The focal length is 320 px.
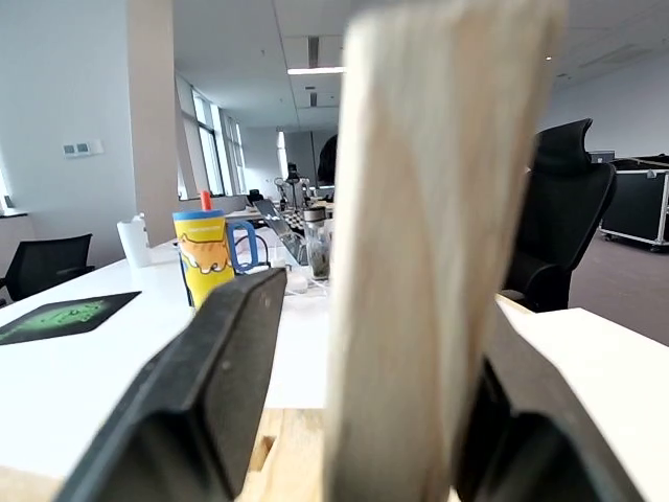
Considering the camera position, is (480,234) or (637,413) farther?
(637,413)

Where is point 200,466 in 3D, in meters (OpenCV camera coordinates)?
(-0.025, 0.036, 0.057)

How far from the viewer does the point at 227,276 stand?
1.961 ft

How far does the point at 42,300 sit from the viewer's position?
86.5 centimetres

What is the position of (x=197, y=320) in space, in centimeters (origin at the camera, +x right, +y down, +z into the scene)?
(-3.1, 1.2, 6.8)

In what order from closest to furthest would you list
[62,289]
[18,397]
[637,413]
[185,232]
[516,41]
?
[516,41] → [637,413] → [18,397] → [185,232] → [62,289]

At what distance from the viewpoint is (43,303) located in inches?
33.14

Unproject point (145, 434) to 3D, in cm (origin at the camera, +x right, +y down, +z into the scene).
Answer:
(-3.0, 2.6, 4.9)

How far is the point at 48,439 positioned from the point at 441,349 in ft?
1.455

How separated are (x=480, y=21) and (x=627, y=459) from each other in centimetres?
33.7

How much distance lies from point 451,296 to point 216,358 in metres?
0.045

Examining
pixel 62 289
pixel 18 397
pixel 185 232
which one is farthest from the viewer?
pixel 62 289

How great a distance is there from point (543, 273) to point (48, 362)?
116.5cm

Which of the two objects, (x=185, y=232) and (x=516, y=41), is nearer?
(x=516, y=41)

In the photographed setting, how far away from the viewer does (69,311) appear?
0.761 metres

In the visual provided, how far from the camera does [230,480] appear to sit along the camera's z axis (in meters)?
0.064

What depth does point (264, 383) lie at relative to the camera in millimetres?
82

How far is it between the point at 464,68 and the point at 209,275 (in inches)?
23.17

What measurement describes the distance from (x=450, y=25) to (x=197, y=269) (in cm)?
59.1

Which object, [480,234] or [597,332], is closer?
[480,234]

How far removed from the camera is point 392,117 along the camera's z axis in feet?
0.176

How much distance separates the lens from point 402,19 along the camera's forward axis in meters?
0.051

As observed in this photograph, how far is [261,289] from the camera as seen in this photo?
79 millimetres
